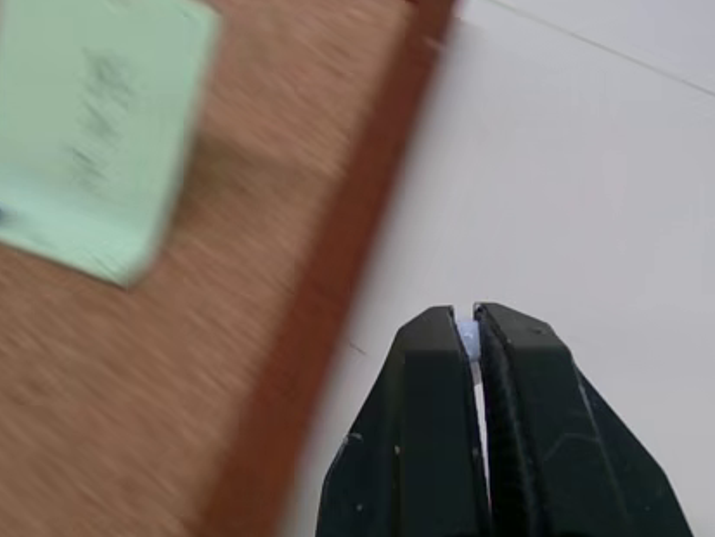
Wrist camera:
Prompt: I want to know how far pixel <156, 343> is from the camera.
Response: Roughly 16.2 centimetres

